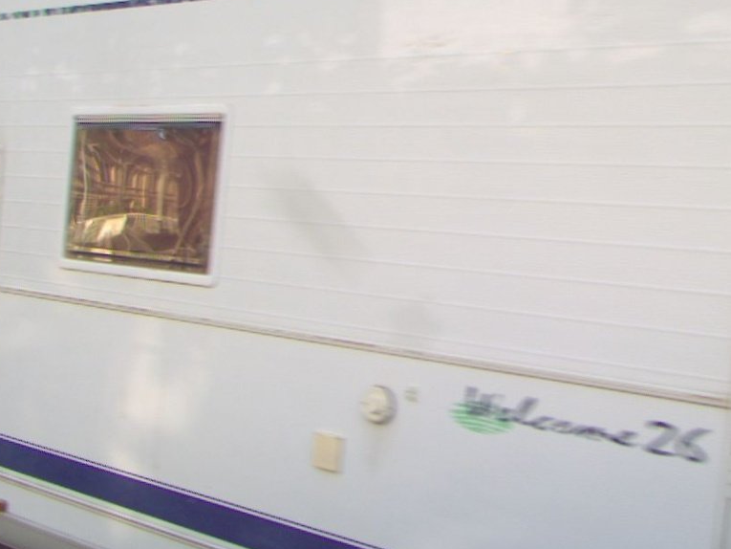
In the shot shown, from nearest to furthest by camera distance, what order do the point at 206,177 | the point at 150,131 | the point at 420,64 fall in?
the point at 420,64
the point at 206,177
the point at 150,131

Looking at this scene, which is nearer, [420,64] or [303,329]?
[420,64]

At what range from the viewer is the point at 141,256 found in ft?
12.5

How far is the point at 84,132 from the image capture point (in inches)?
161

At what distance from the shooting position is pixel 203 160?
141 inches

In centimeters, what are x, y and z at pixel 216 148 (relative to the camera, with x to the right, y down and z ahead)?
(-51, -42, 354)

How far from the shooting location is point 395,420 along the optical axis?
114 inches

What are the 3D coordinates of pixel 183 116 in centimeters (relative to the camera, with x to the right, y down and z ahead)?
(-64, -55, 367)

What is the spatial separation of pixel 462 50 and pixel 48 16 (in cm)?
207

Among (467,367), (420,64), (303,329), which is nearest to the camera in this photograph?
(467,367)

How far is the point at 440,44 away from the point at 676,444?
1364mm

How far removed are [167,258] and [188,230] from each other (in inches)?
6.3

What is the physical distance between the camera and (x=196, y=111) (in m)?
3.64

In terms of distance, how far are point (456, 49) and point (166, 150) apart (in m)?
1.34

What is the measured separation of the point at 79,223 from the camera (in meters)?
4.07

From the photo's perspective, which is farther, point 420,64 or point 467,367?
point 420,64

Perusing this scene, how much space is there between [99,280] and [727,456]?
102 inches

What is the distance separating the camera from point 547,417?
2570mm

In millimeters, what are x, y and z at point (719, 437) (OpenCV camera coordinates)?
(886, 392, 2246)

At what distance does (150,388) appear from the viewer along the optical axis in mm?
3669

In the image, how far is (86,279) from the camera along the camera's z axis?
399 centimetres

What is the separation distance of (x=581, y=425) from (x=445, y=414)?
444mm

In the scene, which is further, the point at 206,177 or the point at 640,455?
the point at 206,177
